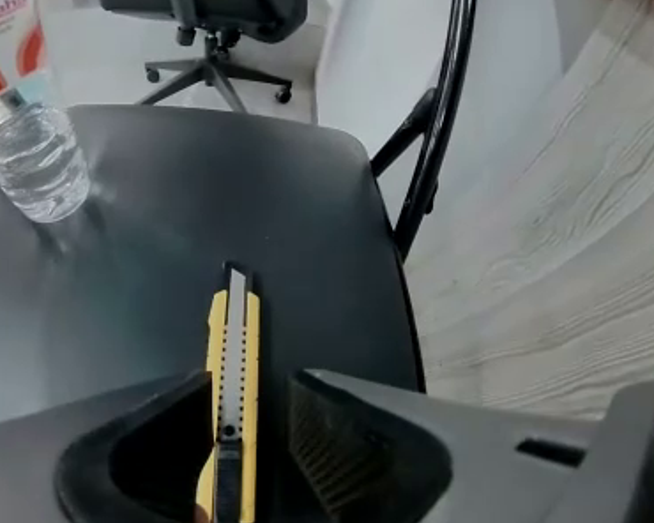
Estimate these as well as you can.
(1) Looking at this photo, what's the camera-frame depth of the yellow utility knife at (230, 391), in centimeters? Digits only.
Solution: 12.0
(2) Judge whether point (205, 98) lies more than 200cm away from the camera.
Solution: no
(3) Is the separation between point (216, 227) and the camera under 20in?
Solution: yes
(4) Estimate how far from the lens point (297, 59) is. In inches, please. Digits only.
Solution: 45.2
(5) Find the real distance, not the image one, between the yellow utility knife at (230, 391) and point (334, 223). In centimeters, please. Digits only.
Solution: 15.1
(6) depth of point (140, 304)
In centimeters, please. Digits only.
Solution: 13.1
